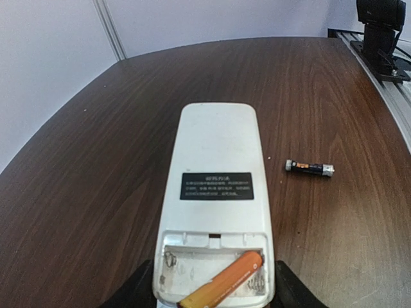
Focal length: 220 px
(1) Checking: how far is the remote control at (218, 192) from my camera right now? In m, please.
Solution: 0.106
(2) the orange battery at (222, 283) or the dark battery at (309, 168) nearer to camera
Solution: orange battery
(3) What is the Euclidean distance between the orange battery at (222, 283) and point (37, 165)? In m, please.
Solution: 0.390
